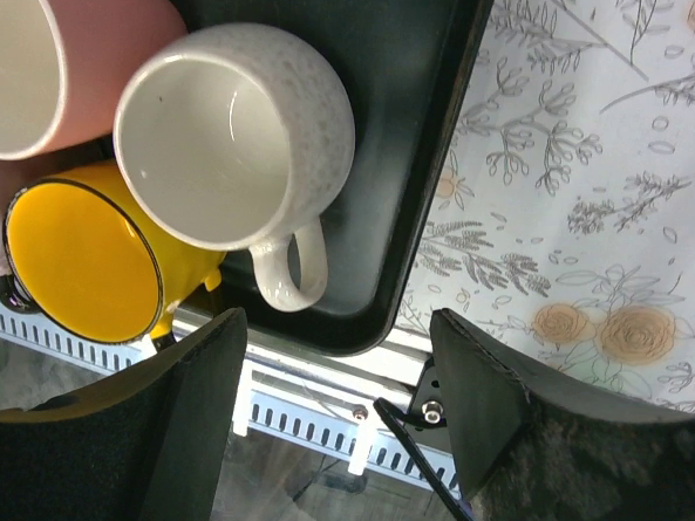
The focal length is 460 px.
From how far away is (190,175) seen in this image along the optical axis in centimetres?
21.3

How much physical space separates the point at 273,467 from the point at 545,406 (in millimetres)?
348

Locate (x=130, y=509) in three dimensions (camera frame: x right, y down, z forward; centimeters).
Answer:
(-3.4, 3.9, 7.1)

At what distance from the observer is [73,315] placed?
0.238 metres

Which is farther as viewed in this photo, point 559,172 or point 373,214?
point 373,214

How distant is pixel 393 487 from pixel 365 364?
0.375 ft

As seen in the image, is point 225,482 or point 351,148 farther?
point 225,482

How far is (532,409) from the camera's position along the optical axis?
7.2 cm

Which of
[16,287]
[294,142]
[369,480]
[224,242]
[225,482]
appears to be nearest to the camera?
[294,142]

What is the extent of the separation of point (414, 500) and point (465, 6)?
33.0cm

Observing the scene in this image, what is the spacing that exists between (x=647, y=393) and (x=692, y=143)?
0.477ft

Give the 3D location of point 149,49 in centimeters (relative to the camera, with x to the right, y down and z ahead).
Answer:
(-8.8, -9.3, 20.0)

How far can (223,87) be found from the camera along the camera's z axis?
0.750 ft

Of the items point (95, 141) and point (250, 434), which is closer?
point (95, 141)

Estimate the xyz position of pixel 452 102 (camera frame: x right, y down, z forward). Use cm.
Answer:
(4.7, -7.0, 20.4)

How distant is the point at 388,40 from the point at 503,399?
190mm

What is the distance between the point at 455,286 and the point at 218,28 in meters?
0.180

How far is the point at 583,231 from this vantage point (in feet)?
0.784

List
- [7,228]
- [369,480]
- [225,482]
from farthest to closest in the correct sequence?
[225,482]
[369,480]
[7,228]

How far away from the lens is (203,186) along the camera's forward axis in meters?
0.214

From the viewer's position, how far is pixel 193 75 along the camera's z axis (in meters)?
0.196

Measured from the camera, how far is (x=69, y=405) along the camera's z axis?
0.068m

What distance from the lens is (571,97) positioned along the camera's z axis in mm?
215
